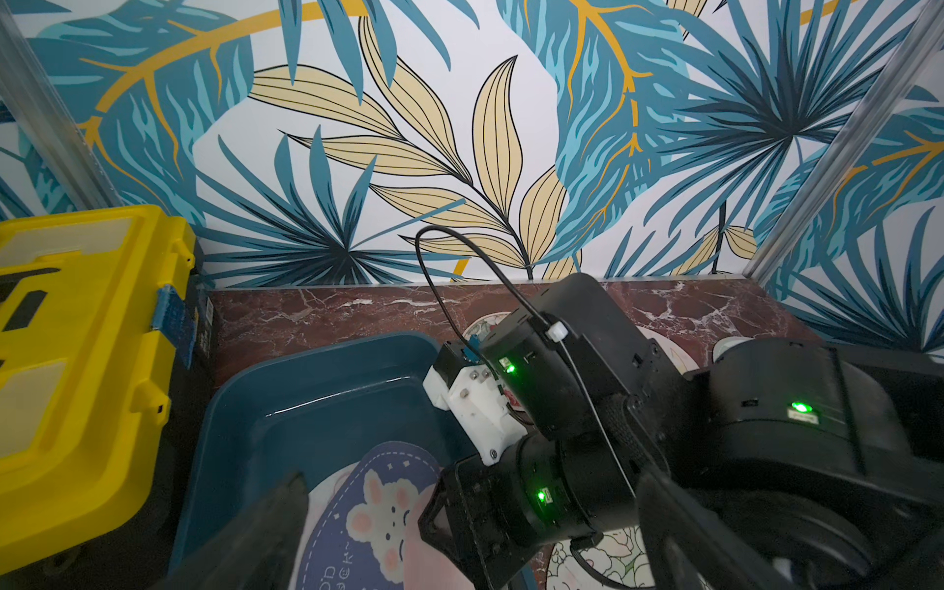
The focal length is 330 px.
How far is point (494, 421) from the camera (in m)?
0.245
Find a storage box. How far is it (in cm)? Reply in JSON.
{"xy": [326, 407], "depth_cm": 41.4}
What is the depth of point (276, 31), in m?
0.399
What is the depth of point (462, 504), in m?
0.199
